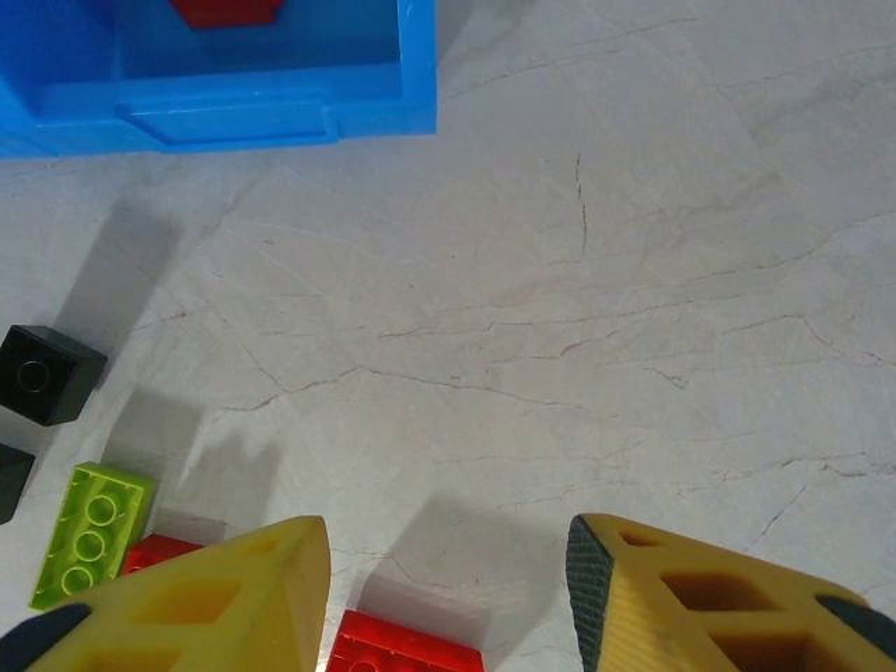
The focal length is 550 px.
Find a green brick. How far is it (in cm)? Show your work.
Position in the image: (107, 503)
Edge pixels: (53, 531), (125, 555)
Size in pixels = √((125 - 53)² + (555 - 531)²) = 76 px
Real size ≈ 3.2 cm
Distance = focal length · real size / size in pixels = 550 · 3.2 / 76 = 23.2 cm
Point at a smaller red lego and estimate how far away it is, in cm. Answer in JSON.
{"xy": [371, 644], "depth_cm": 22.3}
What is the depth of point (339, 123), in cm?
20.9
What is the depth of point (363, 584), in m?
0.25
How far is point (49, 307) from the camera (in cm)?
24.4
